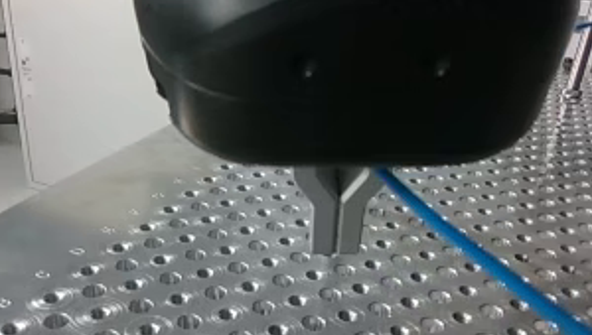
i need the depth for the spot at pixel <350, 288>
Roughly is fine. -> about 24 cm
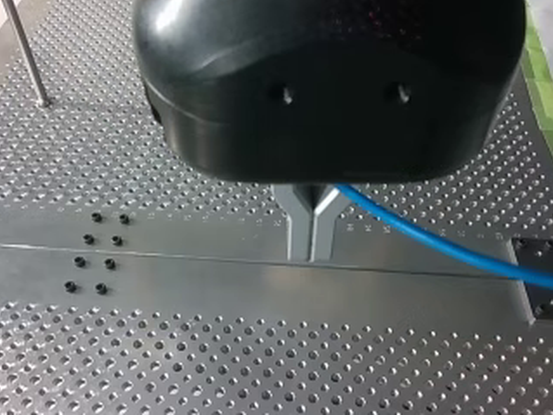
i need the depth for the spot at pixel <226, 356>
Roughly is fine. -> about 47 cm
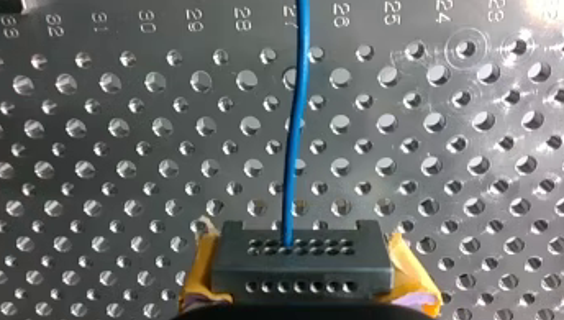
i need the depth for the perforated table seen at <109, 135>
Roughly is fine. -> about 23 cm
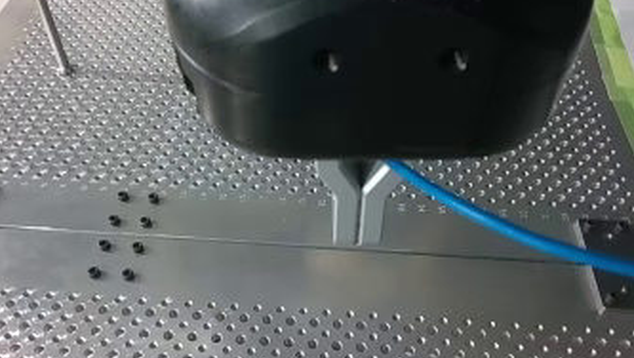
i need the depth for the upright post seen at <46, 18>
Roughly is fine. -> about 65 cm
